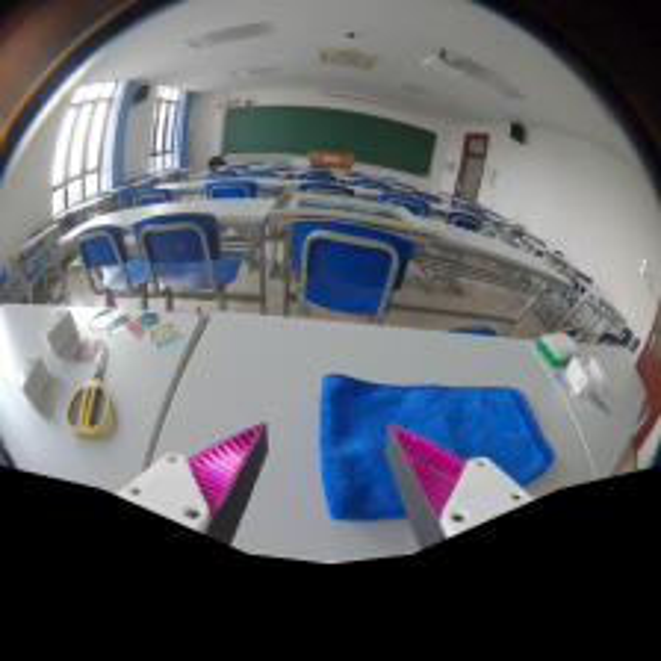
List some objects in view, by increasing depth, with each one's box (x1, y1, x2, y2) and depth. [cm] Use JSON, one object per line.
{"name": "blue towel", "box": [322, 375, 555, 519], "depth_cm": 25.3}
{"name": "blue chair", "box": [133, 212, 242, 310], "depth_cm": 79.2}
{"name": "blue chair", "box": [292, 221, 413, 325], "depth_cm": 82.3}
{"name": "blue chair", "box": [136, 189, 171, 207], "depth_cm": 135.2}
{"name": "blue chair", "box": [207, 180, 257, 201], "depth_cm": 153.2}
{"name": "blue chair", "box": [381, 192, 428, 215], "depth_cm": 164.6}
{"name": "blue chair", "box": [446, 212, 484, 233], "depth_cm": 172.5}
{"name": "brown door", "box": [454, 133, 490, 201], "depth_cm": 454.9}
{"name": "wooden podium", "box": [310, 150, 354, 171], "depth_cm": 455.3}
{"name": "green chalkboard", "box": [224, 106, 437, 177], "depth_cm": 512.3}

